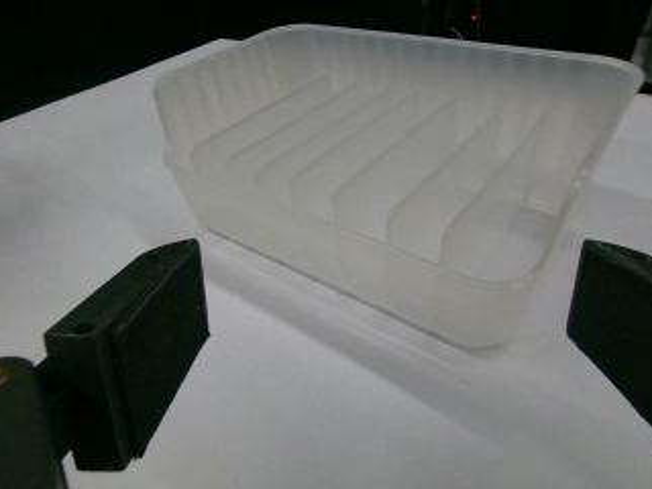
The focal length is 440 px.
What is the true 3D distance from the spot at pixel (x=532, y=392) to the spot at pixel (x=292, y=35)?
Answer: 27.0 cm
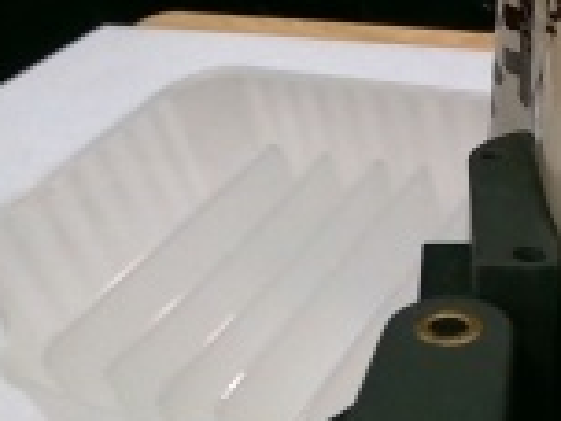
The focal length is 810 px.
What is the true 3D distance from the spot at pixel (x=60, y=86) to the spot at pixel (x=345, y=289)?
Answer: 40.8 cm
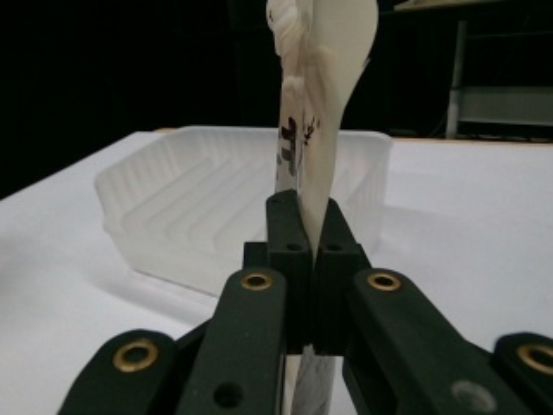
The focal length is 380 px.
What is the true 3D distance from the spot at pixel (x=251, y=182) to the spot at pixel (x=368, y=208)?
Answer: 11.8 cm
